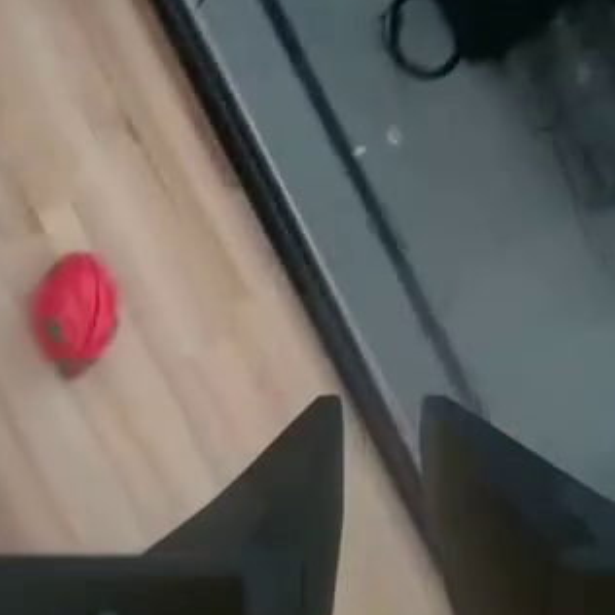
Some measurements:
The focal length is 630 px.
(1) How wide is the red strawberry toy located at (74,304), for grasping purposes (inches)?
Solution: Edge to edge, the red strawberry toy located at (74,304) spans 2.1 inches.
